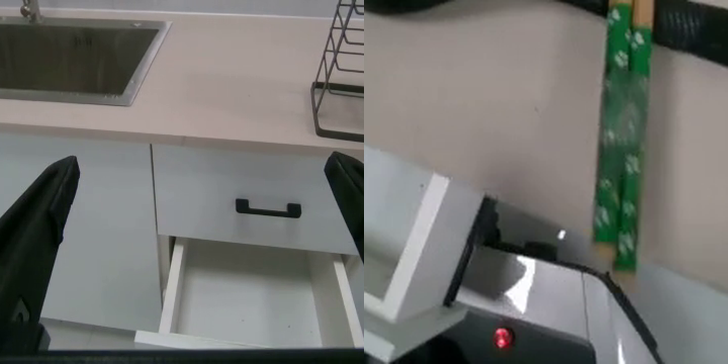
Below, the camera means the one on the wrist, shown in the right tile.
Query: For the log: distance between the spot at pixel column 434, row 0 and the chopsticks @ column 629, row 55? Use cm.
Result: Approximately 6.7 cm.
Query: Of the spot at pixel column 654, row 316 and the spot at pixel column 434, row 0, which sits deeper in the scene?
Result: The spot at pixel column 654, row 316.
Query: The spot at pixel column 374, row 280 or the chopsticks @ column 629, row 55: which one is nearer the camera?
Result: The chopsticks @ column 629, row 55.
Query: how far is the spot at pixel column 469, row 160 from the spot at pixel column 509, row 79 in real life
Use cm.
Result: Approximately 2.9 cm.
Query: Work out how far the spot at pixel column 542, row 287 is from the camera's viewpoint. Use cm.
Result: Approximately 72.5 cm.
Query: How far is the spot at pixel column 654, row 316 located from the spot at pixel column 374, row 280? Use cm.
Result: Approximately 51.2 cm.
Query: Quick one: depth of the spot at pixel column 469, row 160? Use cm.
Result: Approximately 17.0 cm.
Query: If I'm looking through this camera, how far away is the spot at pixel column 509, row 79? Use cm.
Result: Approximately 16.8 cm.
